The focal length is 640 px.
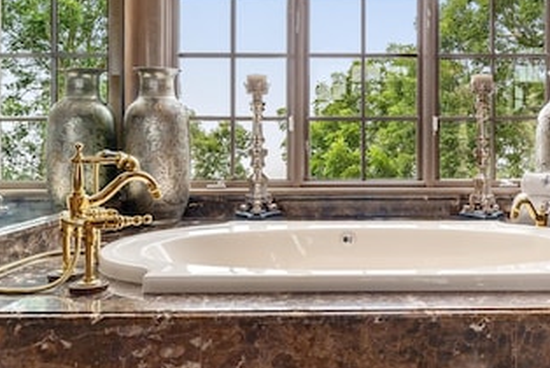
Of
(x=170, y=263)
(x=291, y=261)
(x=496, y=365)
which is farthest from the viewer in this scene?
(x=291, y=261)

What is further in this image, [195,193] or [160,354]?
[195,193]

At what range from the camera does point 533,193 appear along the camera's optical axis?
7.87 feet

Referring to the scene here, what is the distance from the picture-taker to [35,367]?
1594mm

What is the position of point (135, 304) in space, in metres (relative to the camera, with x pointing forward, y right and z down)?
(1.62, -0.32, 0.28)

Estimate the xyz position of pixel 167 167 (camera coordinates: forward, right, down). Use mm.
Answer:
(2630, -409, -70)

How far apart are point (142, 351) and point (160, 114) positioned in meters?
1.26

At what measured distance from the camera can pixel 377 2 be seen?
9.13ft

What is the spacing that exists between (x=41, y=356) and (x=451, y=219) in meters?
1.62

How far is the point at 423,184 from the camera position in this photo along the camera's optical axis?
2.80 metres

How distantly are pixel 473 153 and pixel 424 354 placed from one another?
148 cm

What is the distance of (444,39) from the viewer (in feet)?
9.05

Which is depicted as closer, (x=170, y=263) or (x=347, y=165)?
(x=170, y=263)

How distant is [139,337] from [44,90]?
1272 mm

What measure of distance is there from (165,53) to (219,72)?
243 millimetres

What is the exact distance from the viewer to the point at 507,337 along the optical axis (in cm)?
142

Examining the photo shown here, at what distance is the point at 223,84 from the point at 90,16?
598mm

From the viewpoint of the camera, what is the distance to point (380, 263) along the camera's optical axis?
2.46 metres

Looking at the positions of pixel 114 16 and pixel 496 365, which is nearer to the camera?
pixel 496 365

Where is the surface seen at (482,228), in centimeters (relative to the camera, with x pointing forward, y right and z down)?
(233, 78, 17)

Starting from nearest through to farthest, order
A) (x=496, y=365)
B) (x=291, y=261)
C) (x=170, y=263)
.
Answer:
1. (x=496, y=365)
2. (x=170, y=263)
3. (x=291, y=261)

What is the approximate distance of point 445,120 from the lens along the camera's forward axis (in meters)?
2.78

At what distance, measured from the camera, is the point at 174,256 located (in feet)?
7.35
